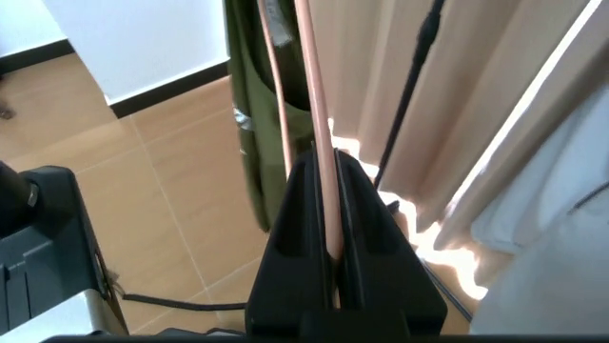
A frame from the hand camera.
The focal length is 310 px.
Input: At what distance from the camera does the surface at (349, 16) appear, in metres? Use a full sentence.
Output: Measured from the camera, the surface at (349, 16) is 0.87 m away.
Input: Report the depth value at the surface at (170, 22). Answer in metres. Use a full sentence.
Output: The range from the camera to the surface at (170, 22) is 1.51 m.
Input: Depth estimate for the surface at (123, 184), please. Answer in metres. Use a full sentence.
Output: The scene depth at the surface at (123, 184) is 1.35 m.
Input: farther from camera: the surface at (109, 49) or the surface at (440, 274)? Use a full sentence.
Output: In terms of distance to the camera, between the surface at (109, 49) and the surface at (440, 274) the larger belongs to the surface at (109, 49).
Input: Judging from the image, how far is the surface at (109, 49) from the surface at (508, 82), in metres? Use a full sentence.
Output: The straight-line distance between the surface at (109, 49) and the surface at (508, 82) is 1.58 m.
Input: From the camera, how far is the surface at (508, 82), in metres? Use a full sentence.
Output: The surface at (508, 82) sits 0.62 m from the camera.
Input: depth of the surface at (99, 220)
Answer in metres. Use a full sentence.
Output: The distance from the camera to the surface at (99, 220) is 1.25 m.
